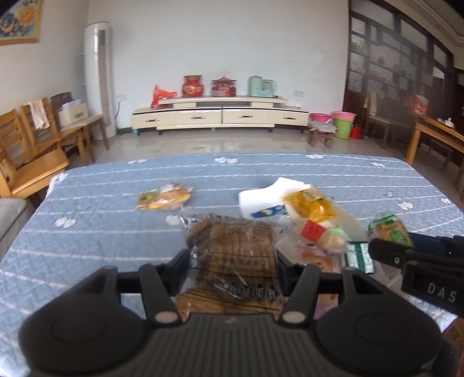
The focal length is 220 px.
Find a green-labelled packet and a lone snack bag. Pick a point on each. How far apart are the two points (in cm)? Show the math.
Green-labelled packet: at (391, 230), depth ≈ 16.6 cm
Lone snack bag: at (163, 197), depth ≈ 39.7 cm
Difference in the image plane ≈ 28.4 cm
Depth difference = 39.7 − 16.6 = 23.1 cm
Total distance = √(difference in the image plane² + depth difference²) = √(28.4² + 23.1²) = 36.6 cm
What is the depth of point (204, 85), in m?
2.486
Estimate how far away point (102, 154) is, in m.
2.066
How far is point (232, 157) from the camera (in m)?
0.651
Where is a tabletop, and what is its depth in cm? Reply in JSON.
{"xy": [101, 220], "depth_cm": 38.9}
